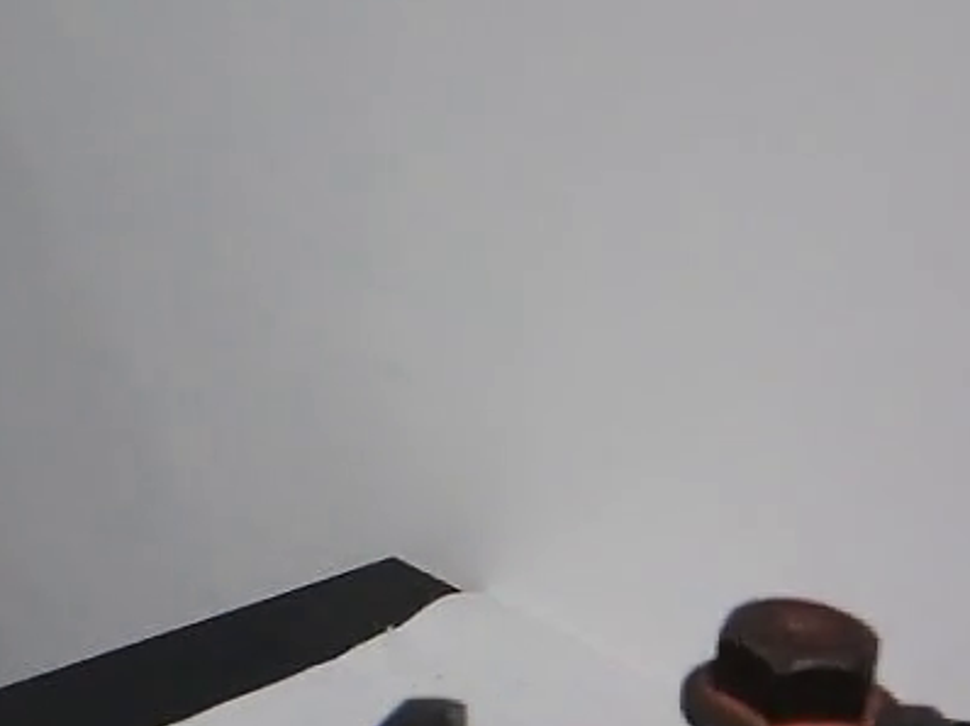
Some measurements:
[request] The rusty bolt at (795, 661): how wide?
[reply] 0.014 m or so.
[request] Along the viewing direction, how far away is the rusty bolt at (795, 661)?
[reply] Roughly 0.099 m.
